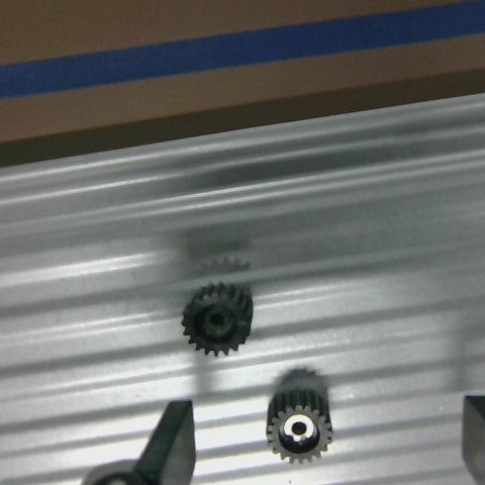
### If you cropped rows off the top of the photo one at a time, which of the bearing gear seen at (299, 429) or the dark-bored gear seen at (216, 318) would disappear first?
the dark-bored gear

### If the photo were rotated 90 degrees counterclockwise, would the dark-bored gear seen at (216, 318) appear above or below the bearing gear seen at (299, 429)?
below

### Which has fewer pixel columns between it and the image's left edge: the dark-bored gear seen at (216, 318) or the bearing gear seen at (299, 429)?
the dark-bored gear

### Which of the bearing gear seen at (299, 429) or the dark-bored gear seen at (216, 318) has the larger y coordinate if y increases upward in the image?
the dark-bored gear

